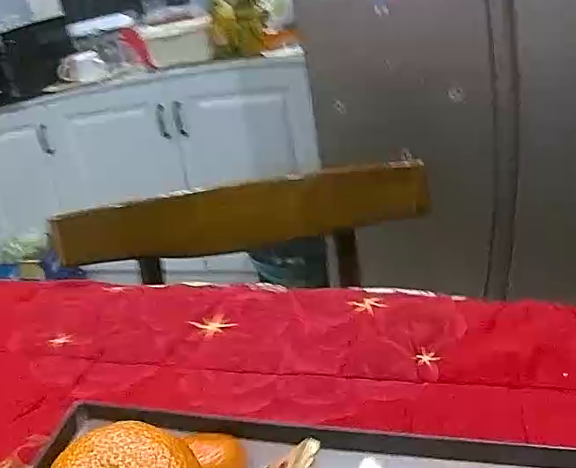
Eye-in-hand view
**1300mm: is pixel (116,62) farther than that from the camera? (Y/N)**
Y

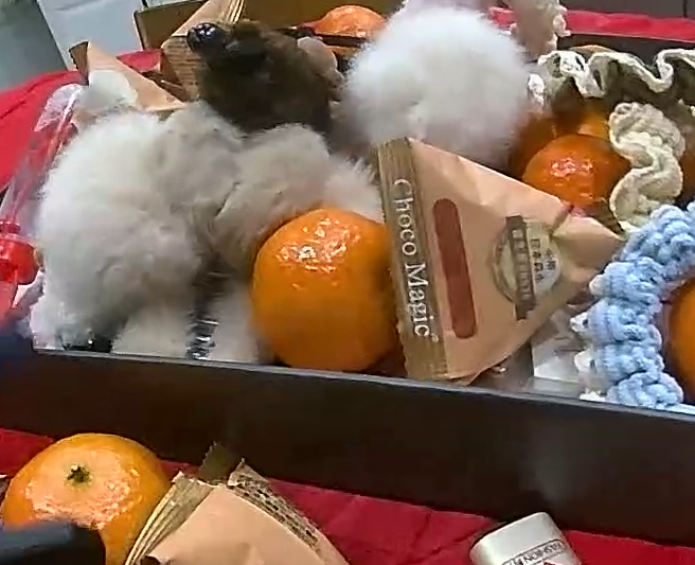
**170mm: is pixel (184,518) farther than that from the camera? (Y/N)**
N

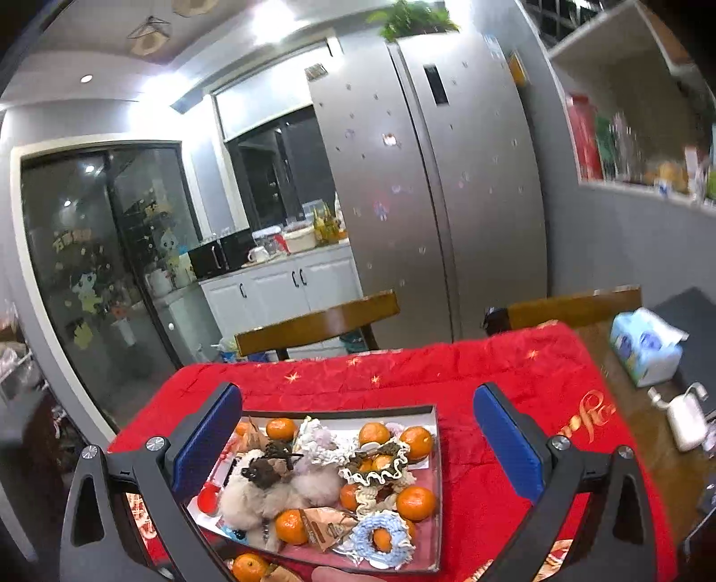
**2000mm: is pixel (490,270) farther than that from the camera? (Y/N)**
N

